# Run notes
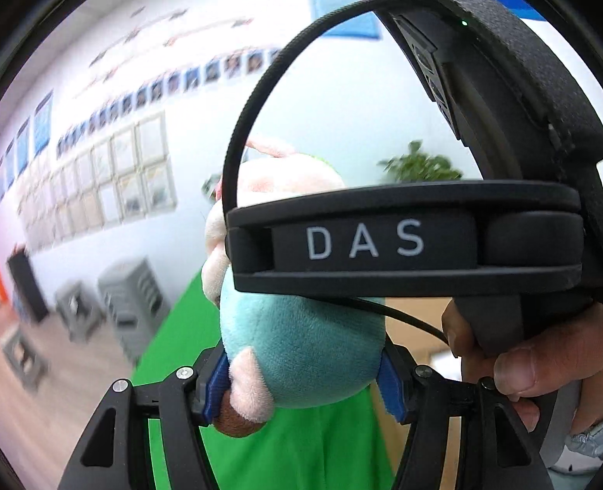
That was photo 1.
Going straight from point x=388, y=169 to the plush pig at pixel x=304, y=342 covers 64.2 inches.
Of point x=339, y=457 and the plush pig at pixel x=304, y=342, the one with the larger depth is point x=339, y=457.
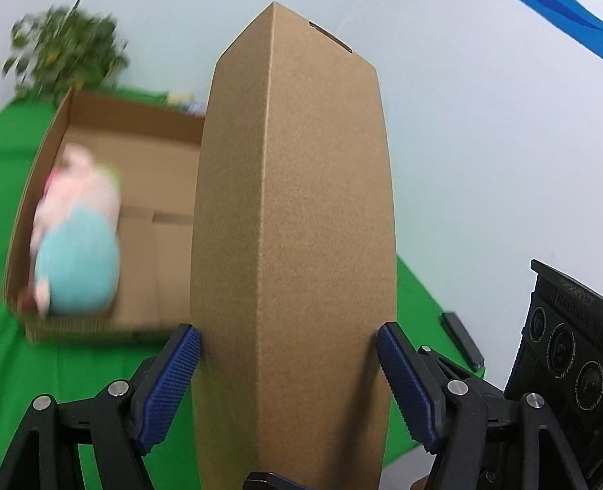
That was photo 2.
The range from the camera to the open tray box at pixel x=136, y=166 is 18.3 inches.
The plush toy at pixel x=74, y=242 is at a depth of 8.8 inches.
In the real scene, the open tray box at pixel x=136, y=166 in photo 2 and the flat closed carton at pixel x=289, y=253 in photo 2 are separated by 19.6 inches, point to point.
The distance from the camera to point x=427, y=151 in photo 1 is 55.9 inches.
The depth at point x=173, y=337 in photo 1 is 21.6 inches.
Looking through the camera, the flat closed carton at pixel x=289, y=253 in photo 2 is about 3.8 inches away.
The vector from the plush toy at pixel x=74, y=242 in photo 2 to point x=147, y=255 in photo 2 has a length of 6.2 inches.
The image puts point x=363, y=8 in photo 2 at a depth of 45.8 inches.
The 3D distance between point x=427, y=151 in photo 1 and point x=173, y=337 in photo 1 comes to 70.2 inches.
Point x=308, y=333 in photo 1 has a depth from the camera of 3.2 inches.
